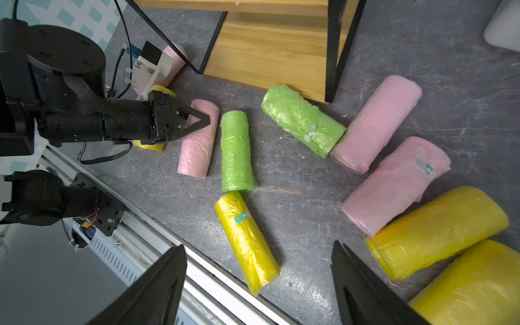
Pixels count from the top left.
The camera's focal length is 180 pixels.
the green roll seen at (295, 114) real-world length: 13.8 centimeters
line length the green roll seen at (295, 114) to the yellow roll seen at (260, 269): 22.1 centimeters
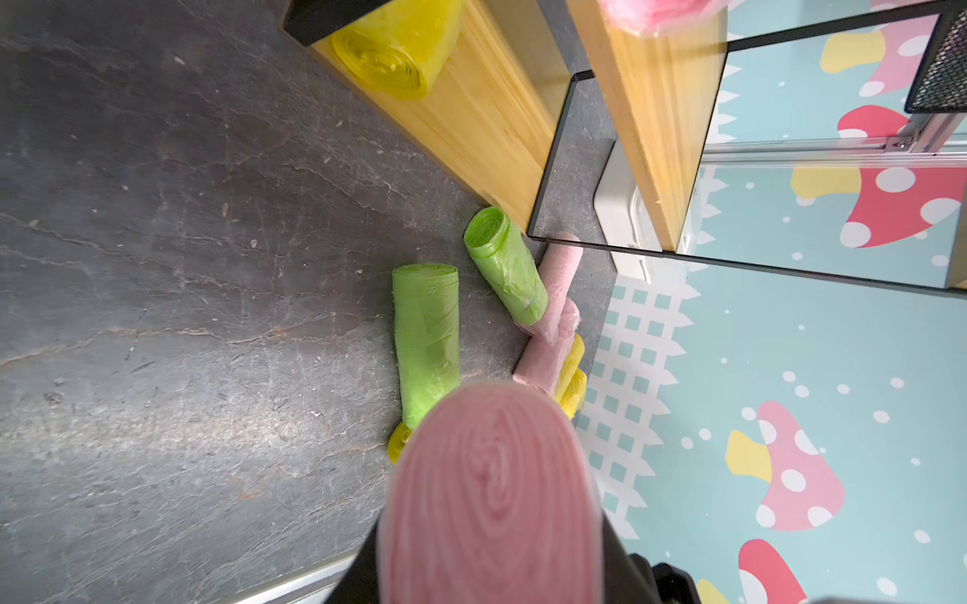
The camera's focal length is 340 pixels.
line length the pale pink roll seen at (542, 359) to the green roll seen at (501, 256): 17.7 centimeters
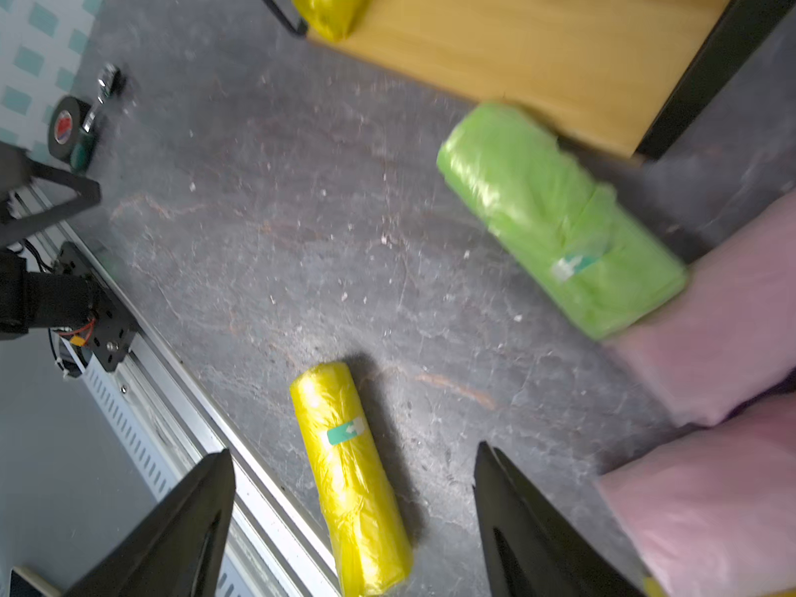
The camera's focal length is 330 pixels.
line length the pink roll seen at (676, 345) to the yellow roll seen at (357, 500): 19.4 centimeters
